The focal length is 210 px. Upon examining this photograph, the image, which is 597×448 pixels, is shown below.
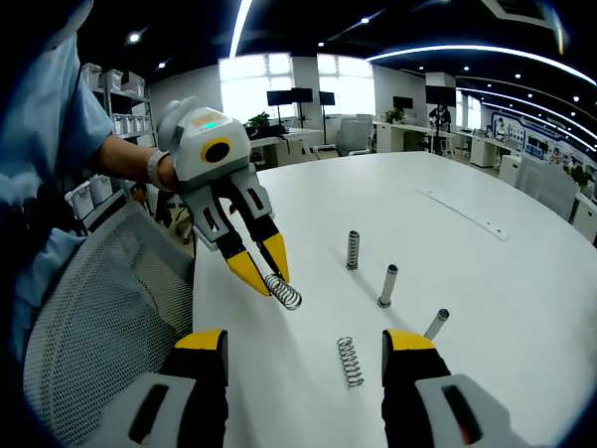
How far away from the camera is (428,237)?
335 millimetres

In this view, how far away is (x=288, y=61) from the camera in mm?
3761

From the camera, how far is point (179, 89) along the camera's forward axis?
11.060ft

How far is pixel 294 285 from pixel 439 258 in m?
0.238

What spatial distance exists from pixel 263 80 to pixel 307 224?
15.694 feet

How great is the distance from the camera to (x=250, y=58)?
11.591 feet

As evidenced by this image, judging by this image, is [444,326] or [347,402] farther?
[444,326]

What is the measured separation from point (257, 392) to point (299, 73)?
5.255m

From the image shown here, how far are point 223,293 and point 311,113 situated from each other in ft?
16.077

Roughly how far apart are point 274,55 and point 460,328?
533.5 cm

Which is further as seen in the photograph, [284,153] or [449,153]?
[449,153]

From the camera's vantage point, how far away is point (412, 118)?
4612 mm

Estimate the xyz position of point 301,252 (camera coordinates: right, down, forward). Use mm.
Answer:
(5, 47, 340)

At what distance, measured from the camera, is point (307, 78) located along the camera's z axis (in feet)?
13.229

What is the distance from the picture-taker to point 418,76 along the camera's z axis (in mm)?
4432

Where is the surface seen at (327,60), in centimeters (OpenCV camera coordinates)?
(64.5, -399.3, 390.7)

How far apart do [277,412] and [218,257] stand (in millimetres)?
272

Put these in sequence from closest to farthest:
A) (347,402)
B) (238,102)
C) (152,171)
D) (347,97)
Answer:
(347,402) → (152,171) → (238,102) → (347,97)

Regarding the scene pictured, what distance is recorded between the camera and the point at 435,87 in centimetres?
224.4

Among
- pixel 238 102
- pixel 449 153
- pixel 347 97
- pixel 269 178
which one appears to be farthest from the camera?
pixel 347 97

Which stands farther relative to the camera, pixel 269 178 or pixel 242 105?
pixel 242 105

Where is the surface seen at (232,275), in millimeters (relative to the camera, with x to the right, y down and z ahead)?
(-102, 79, 306)

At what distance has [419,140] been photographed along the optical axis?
11.023ft
